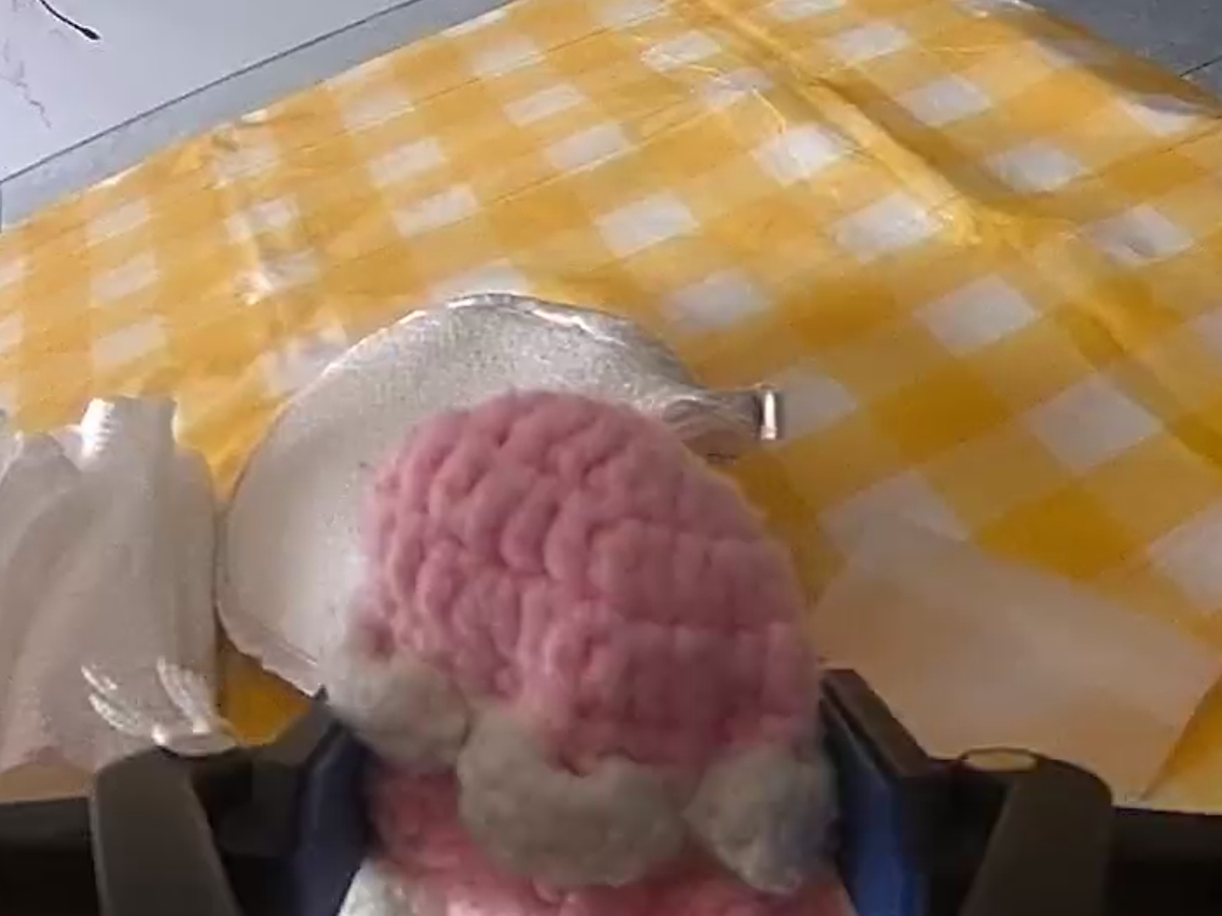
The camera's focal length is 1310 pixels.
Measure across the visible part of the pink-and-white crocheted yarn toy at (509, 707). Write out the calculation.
Real size ≈ 4.3 cm
Edges: (338, 710), (814, 704)
Size in pixels = √((814 − 338)² + (710 − 704)²) = 476 px
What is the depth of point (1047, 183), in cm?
39.9
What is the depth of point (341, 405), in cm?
33.3
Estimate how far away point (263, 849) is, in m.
0.097
